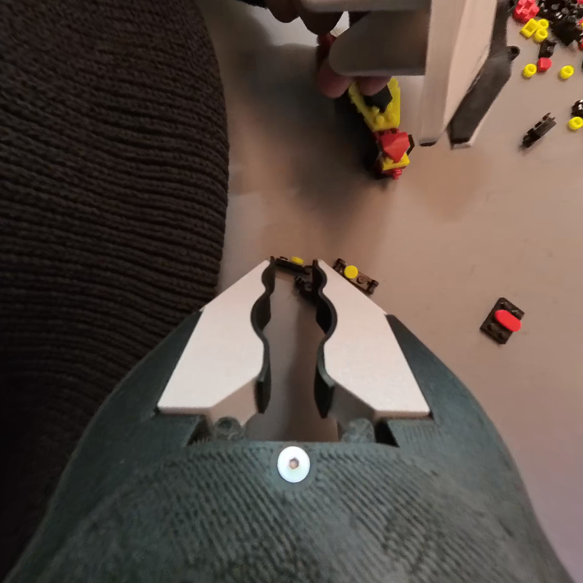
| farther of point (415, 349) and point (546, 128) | Point (546, 128) |
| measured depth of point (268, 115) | 0.167m |
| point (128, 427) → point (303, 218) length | 0.135m |
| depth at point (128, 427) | 0.061m |
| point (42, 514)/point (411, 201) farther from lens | Point (411, 201) |
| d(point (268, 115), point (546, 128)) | 0.181m |
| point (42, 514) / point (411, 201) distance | 0.244m |
